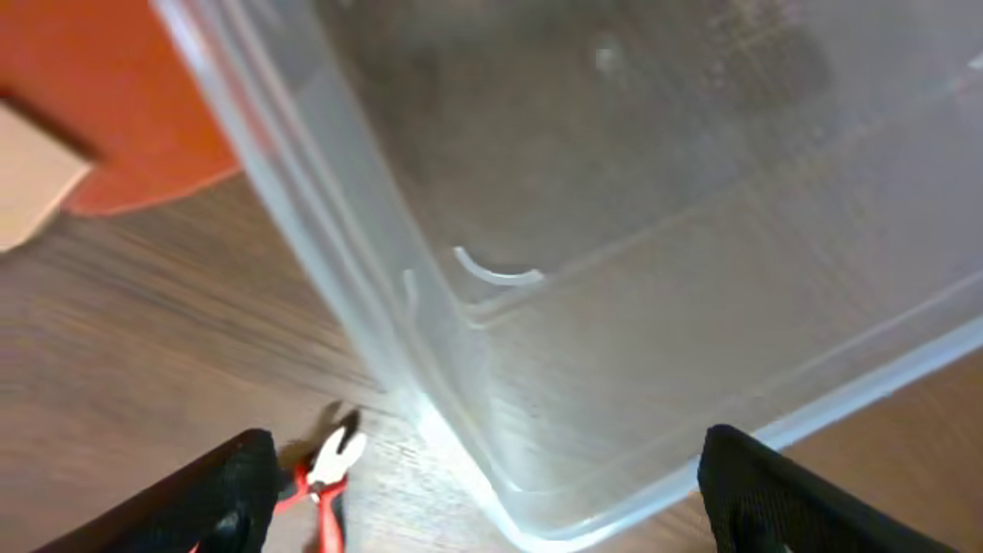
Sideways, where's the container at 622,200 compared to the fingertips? Around 54 millimeters to the right.
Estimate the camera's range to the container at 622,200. About 207 millimeters.
